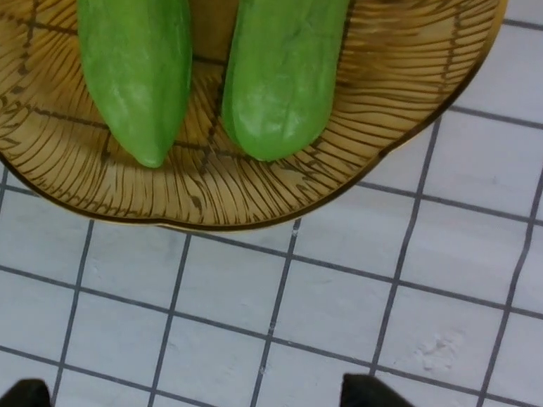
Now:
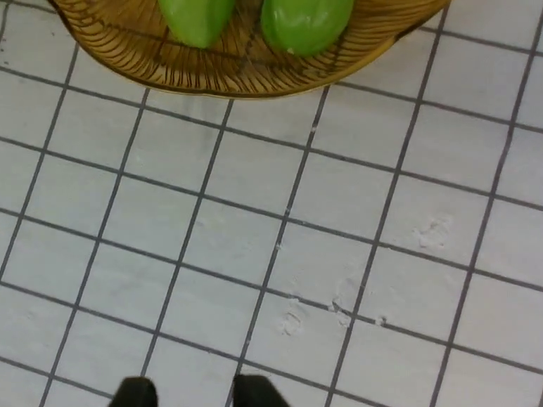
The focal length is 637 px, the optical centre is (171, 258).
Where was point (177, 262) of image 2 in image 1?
[151, 389]
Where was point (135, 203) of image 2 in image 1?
[97, 323]
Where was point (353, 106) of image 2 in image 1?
[341, 203]
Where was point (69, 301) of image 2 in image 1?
out of view
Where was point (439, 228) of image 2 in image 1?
[446, 348]
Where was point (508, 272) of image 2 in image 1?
[525, 396]
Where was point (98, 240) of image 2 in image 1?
[61, 365]
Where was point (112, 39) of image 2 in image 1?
[47, 140]
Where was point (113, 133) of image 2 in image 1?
[64, 240]
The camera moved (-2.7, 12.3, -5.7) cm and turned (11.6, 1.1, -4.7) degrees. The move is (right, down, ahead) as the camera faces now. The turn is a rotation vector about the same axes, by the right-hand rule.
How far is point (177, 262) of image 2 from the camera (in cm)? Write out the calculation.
In image 1: (151, 389)
Lens distortion: small
Without the rotation = (151, 389) rotated by (-11.6, -1.1, 4.7) degrees = (120, 529)
Disparity in y = 529 - 262 = 267 px
Pixels from centre = 529 - 258 = 271 px
Depth = (focal length * move down - pixels from centre * move ahead) / disparity = (637 * 12.3 - 271 * (-5.7)) / 267 = (7835.1 - (-1544.7)) / 267 = 9379.8 / 267 = 35.1 cm
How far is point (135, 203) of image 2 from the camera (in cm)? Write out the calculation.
In image 1: (97, 323)
Lens distortion: small
Without the rotation = (97, 323) rotated by (-11.6, -1.1, 4.7) degrees = (70, 451)
Disparity in y = 451 - 203 = 248 px
Pixels from centre = 451 - 258 = 193 px
Depth = (focal length * move down - pixels from centre * move ahead) / disparity = (637 * 12.3 - 193 * (-5.7)) / 248 = (7835.1 - (-1100.1)) / 248 = 8935.2 / 248 = 36.0 cm
